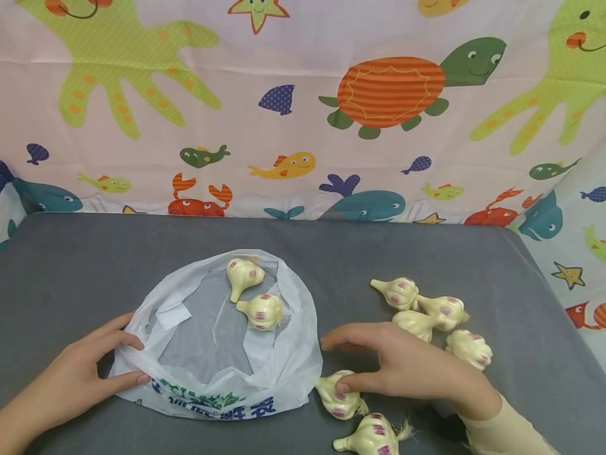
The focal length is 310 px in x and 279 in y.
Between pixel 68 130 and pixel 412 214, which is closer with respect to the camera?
pixel 68 130

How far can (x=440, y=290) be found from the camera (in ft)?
1.872

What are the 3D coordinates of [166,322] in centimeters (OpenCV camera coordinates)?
(-21.3, 16.4, 46.5)

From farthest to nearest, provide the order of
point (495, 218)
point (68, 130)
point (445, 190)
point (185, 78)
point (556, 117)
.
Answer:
point (495, 218) > point (445, 190) > point (556, 117) > point (68, 130) > point (185, 78)

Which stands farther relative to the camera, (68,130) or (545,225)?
(545,225)

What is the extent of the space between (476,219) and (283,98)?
1.693ft

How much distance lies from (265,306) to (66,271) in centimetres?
36.2

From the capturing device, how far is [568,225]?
2.121 ft

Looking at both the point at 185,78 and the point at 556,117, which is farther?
the point at 556,117

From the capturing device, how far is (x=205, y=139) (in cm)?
47.2

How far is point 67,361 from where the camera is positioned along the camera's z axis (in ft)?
1.113

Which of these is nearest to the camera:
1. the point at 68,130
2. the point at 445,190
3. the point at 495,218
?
the point at 68,130

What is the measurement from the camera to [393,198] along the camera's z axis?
0.613 metres

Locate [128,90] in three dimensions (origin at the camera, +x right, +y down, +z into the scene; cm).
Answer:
(-23.4, -20.4, 39.5)

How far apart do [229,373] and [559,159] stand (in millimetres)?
663

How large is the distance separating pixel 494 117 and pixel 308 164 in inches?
11.35

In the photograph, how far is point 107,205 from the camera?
57.5cm

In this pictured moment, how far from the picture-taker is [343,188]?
0.578m

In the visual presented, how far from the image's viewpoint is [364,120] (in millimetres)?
462

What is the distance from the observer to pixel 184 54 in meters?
0.369

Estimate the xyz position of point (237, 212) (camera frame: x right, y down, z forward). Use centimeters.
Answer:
(-13.3, -3.4, 61.0)

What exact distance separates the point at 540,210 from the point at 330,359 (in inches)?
23.77

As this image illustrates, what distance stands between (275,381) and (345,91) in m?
0.444
